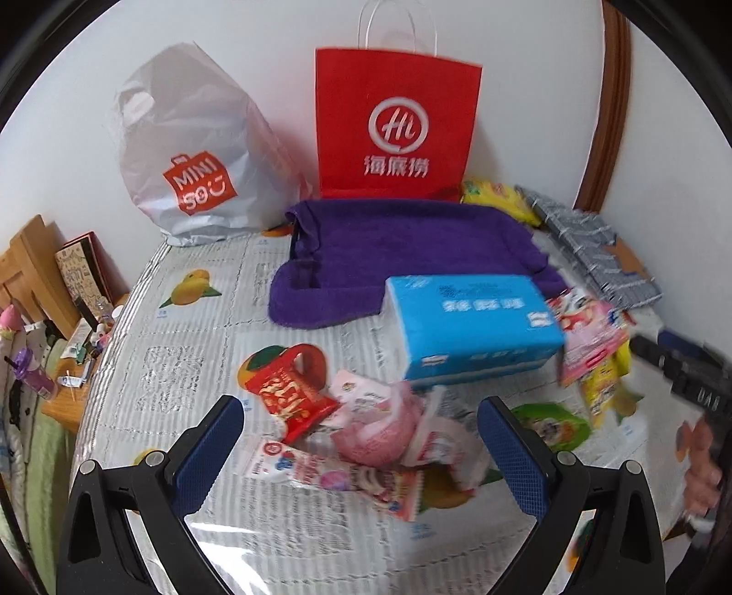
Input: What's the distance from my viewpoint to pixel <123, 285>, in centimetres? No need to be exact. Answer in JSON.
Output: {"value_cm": 56}
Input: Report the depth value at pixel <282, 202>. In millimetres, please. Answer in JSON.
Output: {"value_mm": 379}
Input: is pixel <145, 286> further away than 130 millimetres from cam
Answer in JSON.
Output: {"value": true}
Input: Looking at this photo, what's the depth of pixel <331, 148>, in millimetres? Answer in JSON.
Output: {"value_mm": 346}
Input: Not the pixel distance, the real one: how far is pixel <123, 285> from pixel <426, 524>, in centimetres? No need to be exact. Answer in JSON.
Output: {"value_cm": 84}
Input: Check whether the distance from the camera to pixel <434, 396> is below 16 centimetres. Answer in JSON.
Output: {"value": false}
